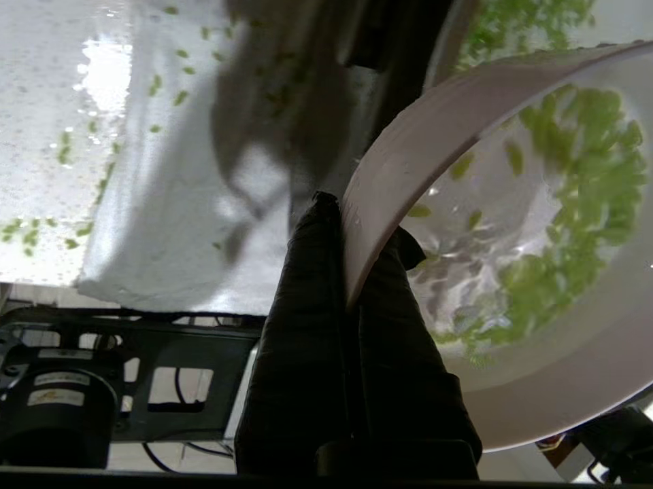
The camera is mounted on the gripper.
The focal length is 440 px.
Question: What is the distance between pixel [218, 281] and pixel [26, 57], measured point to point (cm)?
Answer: 22.2

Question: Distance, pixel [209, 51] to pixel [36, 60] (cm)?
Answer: 11.2

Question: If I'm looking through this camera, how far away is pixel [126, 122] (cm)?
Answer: 31.2

